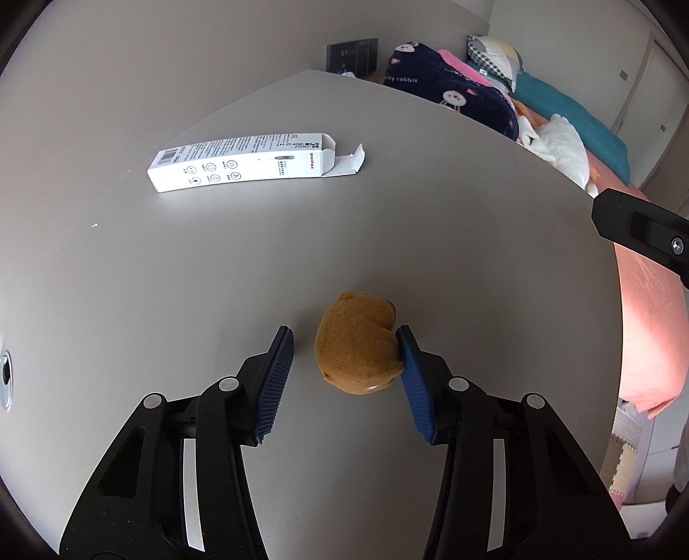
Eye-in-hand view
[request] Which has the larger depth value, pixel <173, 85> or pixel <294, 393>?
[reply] pixel <173, 85>
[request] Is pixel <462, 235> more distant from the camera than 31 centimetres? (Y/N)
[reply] N
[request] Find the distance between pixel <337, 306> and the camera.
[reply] 11.8 centimetres
